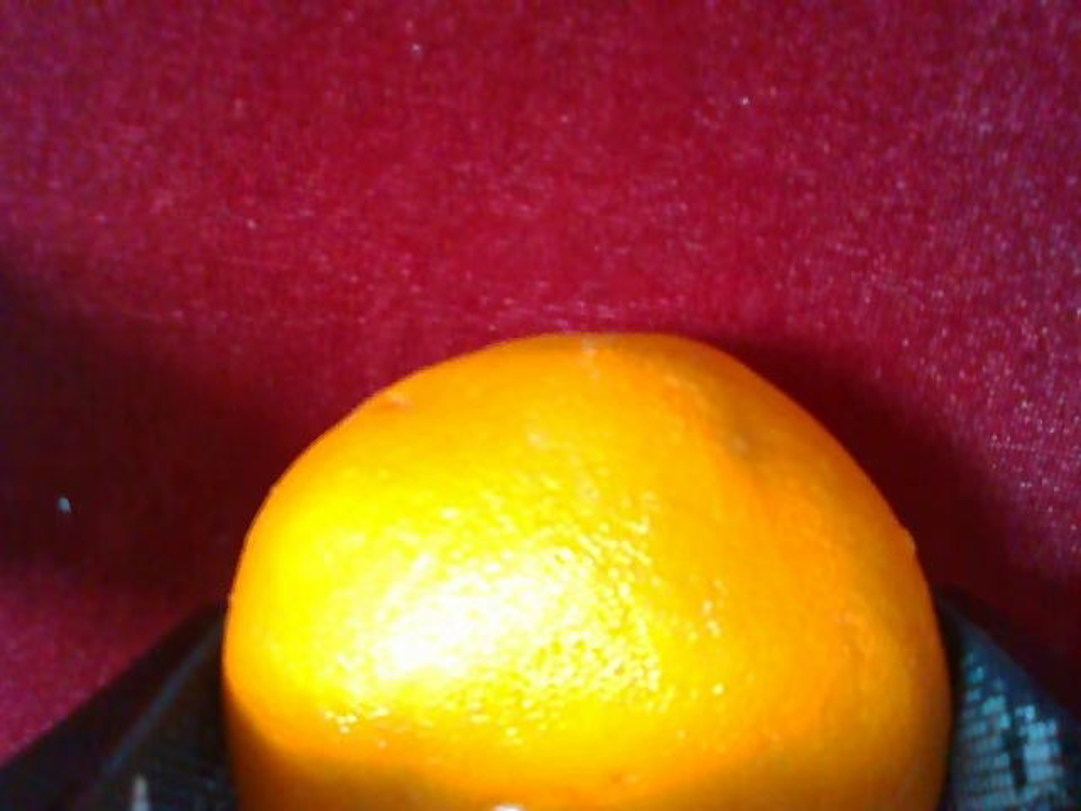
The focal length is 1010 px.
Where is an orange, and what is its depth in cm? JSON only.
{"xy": [583, 575], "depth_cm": 8.6}
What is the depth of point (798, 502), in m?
0.09
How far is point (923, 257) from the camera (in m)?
0.13
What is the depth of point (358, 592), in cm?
9.0
